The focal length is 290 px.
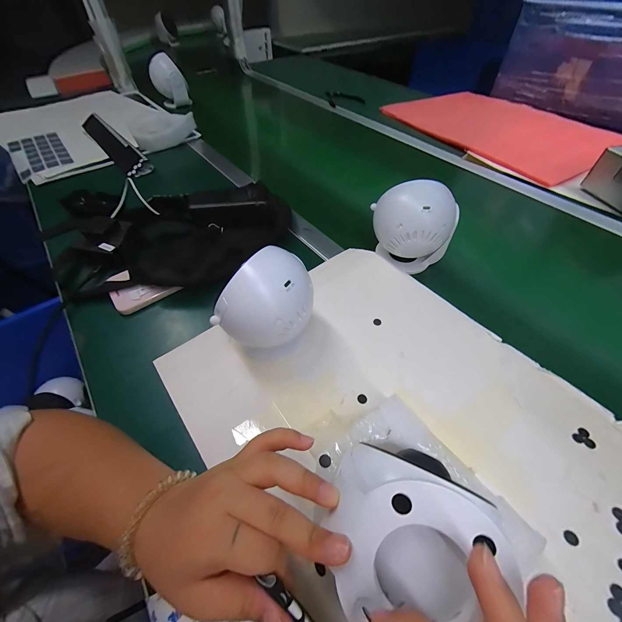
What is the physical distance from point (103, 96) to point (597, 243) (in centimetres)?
176.7

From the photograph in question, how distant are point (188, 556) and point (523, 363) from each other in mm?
363

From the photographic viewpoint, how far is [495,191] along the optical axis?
107.8cm

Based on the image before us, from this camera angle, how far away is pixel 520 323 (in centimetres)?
123.6

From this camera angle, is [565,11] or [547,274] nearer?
[565,11]

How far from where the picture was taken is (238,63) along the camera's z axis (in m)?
1.114

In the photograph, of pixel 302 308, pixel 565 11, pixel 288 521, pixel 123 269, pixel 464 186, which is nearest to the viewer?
pixel 288 521

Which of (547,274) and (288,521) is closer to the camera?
(288,521)

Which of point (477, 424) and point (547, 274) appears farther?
point (547, 274)

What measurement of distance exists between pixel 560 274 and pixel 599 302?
153 mm

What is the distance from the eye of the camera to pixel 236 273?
265mm

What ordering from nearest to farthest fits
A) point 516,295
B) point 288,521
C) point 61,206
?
1. point 288,521
2. point 61,206
3. point 516,295

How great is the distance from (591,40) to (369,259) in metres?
0.877

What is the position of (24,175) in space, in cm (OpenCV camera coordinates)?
(-61.8, -29.3, 61.9)

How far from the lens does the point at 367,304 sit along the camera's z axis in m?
0.395

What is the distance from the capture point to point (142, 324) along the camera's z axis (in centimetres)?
38.6

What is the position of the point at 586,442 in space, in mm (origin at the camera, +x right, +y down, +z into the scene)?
(273, 130, 284)

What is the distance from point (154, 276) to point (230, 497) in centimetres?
33.6

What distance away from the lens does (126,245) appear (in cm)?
44.3

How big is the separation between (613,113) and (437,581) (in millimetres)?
1163

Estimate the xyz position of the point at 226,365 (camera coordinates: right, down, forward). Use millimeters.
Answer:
(-102, 66, 347)

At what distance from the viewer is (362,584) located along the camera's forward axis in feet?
0.478

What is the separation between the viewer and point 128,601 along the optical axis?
0.228m
